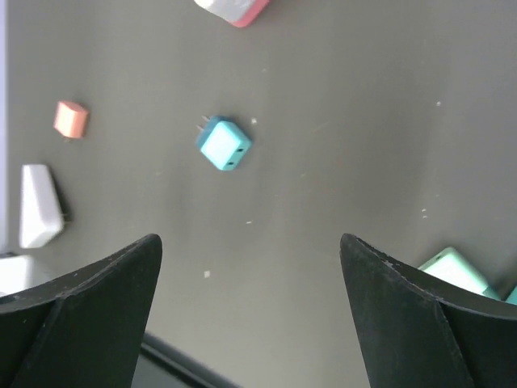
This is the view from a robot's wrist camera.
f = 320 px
Input: Suppose the cube at (70, 116) and the teal plug at (221, 141) switched positions. On which side of the cube at (70, 116) would the teal plug at (221, 141) then be, left or right?
Output: Left.
Input: If a scanner bar swept this photo starting at its right side, which would it pass over later, the teal plug at (221, 141) or the cube at (70, 116)?
Output: The cube.
